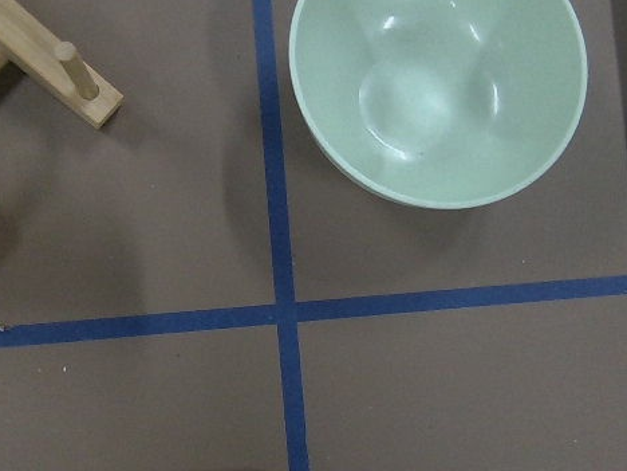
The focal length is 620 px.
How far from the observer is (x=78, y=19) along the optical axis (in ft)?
1.04

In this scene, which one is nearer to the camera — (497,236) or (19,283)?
(19,283)

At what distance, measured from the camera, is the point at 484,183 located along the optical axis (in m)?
0.29

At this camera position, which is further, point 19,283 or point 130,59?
point 130,59

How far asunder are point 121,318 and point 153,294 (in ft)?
0.06

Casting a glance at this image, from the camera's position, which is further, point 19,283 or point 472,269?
point 472,269

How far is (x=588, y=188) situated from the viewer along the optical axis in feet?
1.09

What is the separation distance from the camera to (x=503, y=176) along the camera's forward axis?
0.28 meters

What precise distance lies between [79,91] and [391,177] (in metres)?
0.15

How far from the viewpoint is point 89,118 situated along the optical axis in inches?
11.71

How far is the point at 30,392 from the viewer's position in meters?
0.29

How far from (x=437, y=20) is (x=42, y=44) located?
0.19 m

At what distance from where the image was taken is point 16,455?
28.6 cm

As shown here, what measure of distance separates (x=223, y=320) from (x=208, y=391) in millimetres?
35

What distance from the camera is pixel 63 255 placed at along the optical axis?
0.30 m

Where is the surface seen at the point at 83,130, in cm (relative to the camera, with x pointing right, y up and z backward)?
(-11.4, 5.2, -31.0)

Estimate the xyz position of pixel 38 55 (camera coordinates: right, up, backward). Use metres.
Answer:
(-0.125, 0.082, -0.285)

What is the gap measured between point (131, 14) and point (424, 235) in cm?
18.7

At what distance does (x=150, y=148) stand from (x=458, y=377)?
7.62 inches

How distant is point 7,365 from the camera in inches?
11.47

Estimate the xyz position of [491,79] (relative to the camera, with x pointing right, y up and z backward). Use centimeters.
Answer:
(8.8, 7.7, -31.3)
